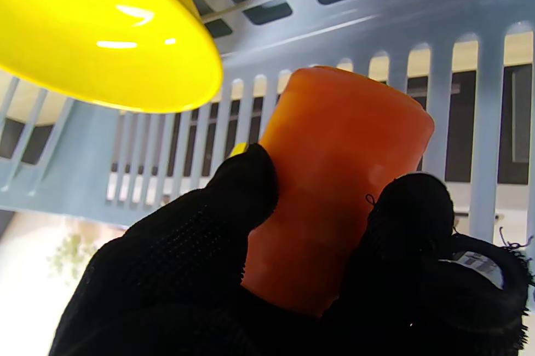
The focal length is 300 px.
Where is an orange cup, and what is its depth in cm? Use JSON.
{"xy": [349, 130], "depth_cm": 10.3}
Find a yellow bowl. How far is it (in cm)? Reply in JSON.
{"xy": [113, 48], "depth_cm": 19.6}
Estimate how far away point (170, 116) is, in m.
0.26
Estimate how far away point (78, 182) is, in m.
0.29
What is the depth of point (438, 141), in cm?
14.6
